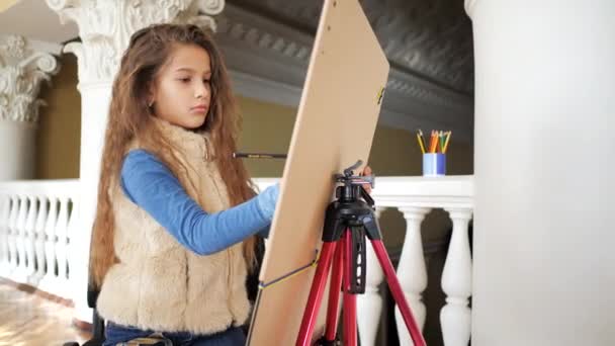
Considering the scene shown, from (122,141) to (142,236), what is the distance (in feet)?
0.69

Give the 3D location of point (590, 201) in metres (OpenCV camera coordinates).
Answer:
(0.58, 0.06, 0.87)

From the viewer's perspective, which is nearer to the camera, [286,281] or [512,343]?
[286,281]

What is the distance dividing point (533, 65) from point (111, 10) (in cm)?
216

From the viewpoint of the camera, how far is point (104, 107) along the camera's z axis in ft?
7.97

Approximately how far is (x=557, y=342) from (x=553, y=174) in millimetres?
369

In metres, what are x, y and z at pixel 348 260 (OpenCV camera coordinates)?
(0.07, 0.15, 0.73)

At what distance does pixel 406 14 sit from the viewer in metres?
3.76

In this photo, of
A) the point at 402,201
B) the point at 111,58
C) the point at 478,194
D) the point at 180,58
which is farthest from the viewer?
the point at 111,58

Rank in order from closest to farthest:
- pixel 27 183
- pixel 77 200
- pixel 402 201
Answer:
1. pixel 402 201
2. pixel 77 200
3. pixel 27 183

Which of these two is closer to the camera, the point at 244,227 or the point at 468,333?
the point at 244,227

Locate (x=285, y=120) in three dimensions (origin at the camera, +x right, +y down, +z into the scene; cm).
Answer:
(-22, -52, 421)

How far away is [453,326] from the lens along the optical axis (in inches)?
51.8

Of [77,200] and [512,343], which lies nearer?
[512,343]

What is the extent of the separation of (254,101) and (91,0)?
1.82 meters

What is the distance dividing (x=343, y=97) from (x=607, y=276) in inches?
26.3

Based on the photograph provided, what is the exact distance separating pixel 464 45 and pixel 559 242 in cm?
416

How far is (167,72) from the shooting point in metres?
0.88

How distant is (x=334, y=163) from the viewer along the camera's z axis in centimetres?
75

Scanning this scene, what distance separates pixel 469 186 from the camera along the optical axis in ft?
4.13

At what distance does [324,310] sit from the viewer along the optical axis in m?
0.96

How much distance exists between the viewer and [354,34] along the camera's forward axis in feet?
2.22

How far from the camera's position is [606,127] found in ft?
2.81
